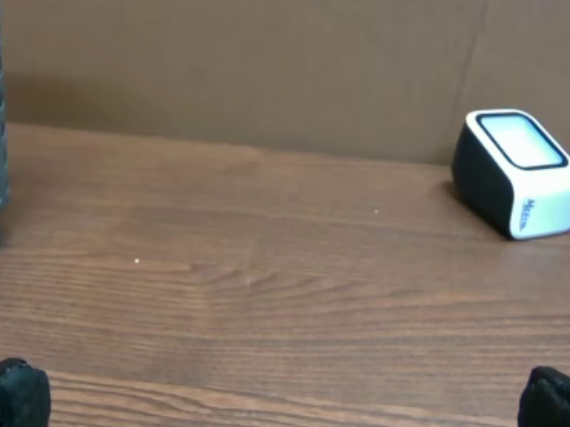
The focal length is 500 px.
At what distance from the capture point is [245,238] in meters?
0.445

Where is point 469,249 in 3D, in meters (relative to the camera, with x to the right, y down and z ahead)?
(0.169, 0.033, 0.460)

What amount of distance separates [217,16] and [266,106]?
119mm

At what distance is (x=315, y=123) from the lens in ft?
2.040

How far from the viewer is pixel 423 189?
0.561 m

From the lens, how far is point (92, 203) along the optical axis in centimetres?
47.6

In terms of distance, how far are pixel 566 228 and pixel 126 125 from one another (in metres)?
0.526

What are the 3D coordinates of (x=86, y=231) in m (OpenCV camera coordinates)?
(-0.174, 0.015, 0.434)

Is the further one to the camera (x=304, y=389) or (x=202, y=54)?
(x=202, y=54)

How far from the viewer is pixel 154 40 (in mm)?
593

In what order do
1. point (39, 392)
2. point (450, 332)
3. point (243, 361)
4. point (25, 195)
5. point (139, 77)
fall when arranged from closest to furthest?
point (39, 392), point (243, 361), point (450, 332), point (25, 195), point (139, 77)

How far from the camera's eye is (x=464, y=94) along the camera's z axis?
1.922ft

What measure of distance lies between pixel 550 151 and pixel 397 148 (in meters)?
0.182

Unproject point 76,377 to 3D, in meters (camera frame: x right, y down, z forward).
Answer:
(-0.126, 0.099, 0.299)

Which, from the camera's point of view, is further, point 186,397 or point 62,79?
point 62,79

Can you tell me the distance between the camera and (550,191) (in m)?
0.465

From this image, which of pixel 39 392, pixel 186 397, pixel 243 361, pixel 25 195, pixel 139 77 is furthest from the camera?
pixel 139 77

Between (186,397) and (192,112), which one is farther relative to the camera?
(192,112)

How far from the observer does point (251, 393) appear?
30.0cm

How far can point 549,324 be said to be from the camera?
1.235 ft

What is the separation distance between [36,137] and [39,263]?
0.890 ft

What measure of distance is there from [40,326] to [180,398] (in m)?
0.116

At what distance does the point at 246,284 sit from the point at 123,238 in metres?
0.121
